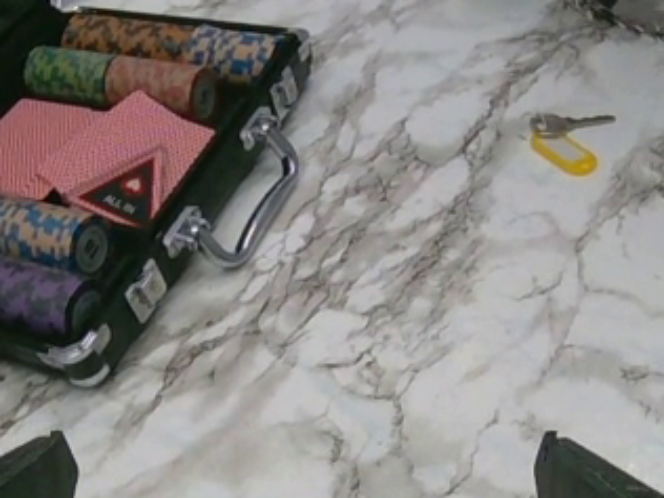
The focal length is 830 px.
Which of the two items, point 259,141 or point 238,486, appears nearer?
point 238,486

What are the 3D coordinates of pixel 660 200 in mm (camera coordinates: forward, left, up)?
(485, -192, 28)

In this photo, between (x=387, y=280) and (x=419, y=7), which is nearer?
(x=387, y=280)

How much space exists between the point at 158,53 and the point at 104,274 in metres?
0.187

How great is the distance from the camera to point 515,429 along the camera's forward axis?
1.279 feet

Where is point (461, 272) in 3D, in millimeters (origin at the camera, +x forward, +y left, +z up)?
(466, -73, -14)

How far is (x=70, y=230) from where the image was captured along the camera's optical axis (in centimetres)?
46.3

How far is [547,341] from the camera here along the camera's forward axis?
42.4 cm

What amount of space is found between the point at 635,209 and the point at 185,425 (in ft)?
0.931

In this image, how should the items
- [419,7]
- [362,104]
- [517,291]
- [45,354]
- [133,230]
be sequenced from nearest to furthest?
[45,354]
[517,291]
[133,230]
[362,104]
[419,7]

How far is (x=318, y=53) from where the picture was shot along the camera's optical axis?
63.9cm

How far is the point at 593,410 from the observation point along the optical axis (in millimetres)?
392

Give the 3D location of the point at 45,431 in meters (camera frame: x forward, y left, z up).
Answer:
(0.426, 0.151, -0.096)

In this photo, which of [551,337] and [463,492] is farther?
[551,337]

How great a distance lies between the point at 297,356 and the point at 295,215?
109 millimetres

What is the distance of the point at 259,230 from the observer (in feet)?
1.659

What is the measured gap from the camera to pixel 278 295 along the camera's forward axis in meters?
0.472

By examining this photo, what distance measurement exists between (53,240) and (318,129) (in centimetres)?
19.9

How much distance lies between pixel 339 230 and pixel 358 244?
0.058 feet

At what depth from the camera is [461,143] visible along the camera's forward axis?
0.544 m

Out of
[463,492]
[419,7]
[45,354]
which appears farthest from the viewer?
[419,7]

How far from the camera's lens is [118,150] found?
533mm

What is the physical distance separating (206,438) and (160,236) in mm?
119
